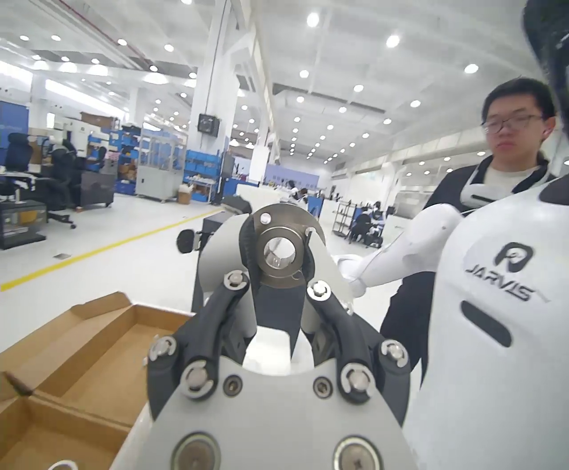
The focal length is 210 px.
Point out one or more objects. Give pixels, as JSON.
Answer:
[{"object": "metal flanged ring", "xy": [276, 254]}]

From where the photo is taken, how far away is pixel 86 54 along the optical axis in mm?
6140

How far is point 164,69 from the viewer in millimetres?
7048

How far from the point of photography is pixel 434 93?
6194 millimetres

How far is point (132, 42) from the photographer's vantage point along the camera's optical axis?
6297mm

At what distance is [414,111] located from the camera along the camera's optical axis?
7227 mm

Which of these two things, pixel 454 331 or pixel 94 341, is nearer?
pixel 454 331

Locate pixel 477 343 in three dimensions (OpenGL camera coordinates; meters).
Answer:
(0.229, -0.121, -0.226)

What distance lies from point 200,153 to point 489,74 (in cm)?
820.5

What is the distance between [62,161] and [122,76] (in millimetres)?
6370

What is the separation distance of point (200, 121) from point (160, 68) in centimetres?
314.6

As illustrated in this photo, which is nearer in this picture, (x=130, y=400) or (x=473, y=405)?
(x=473, y=405)

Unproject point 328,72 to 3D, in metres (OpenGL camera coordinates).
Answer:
(1.646, 5.334, -6.638)

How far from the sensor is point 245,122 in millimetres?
8490

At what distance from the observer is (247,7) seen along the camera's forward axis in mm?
4921

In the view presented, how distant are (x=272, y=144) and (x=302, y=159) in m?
1.381

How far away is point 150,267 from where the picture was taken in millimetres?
2383

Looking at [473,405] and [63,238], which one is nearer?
[473,405]
